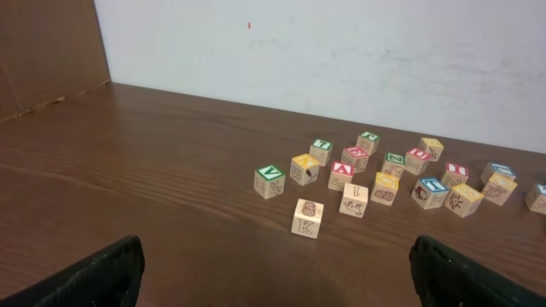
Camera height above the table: 246 mm.
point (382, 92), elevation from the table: 72 mm.
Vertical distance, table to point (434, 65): 140 mm.
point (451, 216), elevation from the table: 0 mm.
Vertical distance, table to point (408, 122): 17 mm.
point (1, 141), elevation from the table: 0 mm.
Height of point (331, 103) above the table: 32 mm.
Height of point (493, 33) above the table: 206 mm.
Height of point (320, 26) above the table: 181 mm.
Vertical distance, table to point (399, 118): 23 mm.
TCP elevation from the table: 167 mm.
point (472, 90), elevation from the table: 103 mm.
